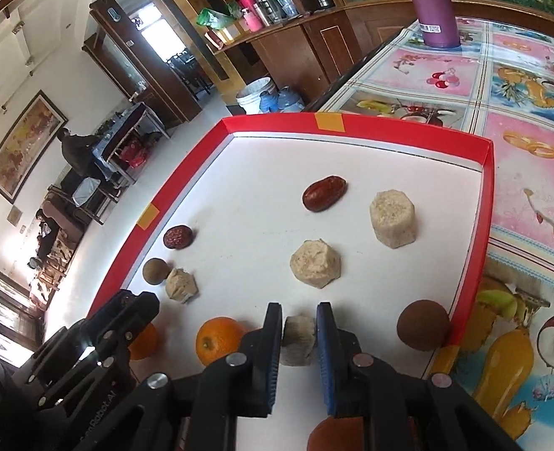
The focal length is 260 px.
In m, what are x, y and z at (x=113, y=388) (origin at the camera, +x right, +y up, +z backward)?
(-0.075, -0.069, -0.080)

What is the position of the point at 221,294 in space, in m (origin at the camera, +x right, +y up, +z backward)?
(-0.038, -0.045, -0.166)

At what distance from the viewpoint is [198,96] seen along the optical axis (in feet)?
12.649

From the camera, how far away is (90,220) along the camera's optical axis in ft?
10.497

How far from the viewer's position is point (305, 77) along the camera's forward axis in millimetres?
1356

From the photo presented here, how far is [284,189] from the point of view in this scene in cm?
19.7

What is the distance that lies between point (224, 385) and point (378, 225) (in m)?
0.101

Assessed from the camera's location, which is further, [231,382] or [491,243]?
[491,243]

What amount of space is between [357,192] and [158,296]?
175 mm

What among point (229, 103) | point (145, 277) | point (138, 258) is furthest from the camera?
point (229, 103)

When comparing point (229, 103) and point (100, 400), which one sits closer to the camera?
point (100, 400)

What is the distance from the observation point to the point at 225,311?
15.7 cm

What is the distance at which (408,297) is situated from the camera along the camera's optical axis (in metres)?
0.114

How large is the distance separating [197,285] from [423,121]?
0.232 metres

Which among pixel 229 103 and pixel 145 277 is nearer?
pixel 145 277

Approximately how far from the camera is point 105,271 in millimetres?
2098

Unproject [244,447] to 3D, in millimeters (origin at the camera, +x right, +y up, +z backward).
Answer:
(-21, -119, -101)

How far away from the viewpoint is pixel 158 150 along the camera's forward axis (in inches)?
128.06

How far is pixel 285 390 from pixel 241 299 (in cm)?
6.4

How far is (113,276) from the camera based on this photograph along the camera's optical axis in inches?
8.43

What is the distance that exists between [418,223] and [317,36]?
1.378 meters

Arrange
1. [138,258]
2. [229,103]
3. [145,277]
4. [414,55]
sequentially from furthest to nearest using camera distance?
[229,103] → [414,55] → [138,258] → [145,277]

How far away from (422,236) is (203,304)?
0.481 ft
